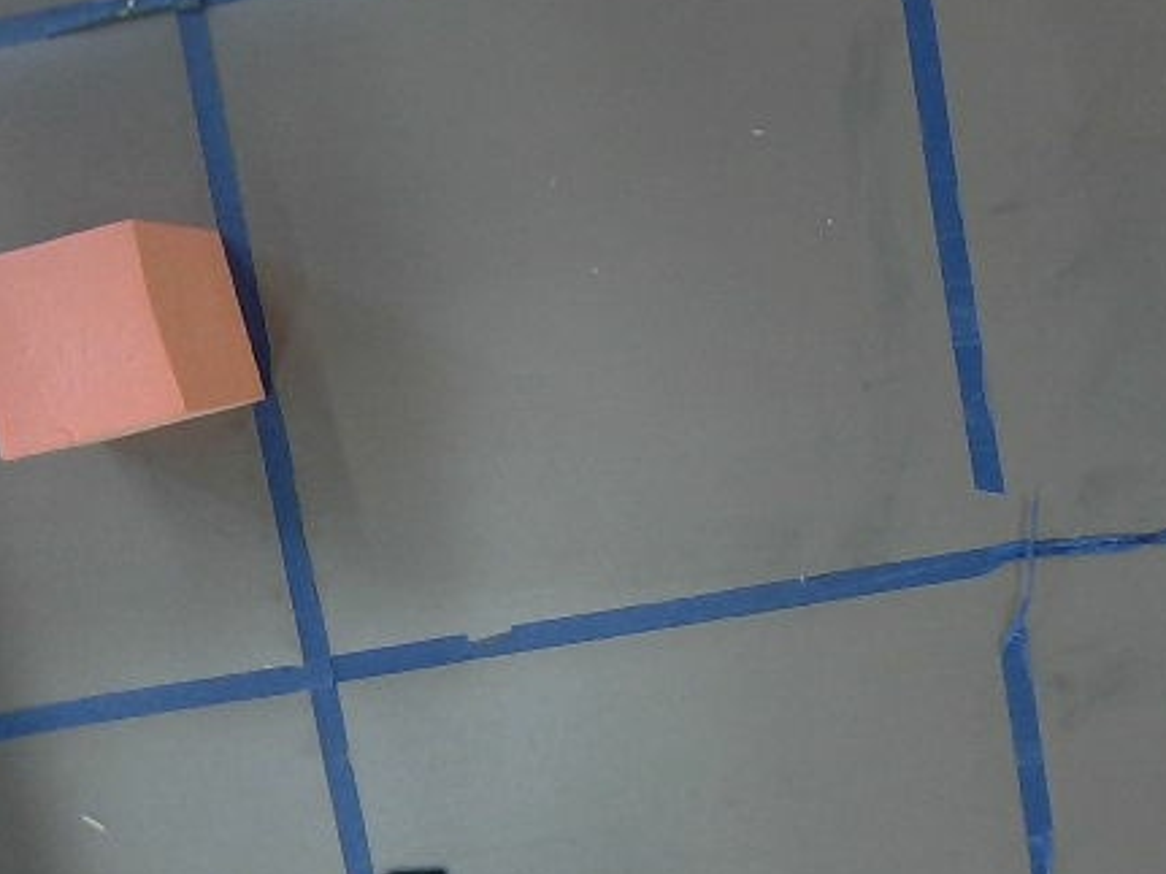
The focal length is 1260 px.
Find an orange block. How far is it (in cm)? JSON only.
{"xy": [106, 334], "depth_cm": 37.1}
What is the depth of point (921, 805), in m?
0.442
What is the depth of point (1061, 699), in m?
0.437
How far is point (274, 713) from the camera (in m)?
0.444
